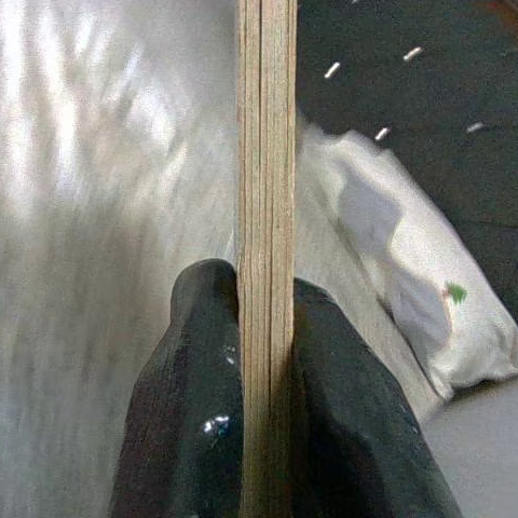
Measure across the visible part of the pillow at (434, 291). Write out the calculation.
Physical size ~ 59.9 cm
Opposite edges: (340, 138), (488, 378)
Size in the image = sqrt((488 - 340)**2 + (378 - 138)**2) = 282 px
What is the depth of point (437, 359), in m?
0.819
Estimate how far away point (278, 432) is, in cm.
7.0
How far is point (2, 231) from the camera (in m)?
0.214
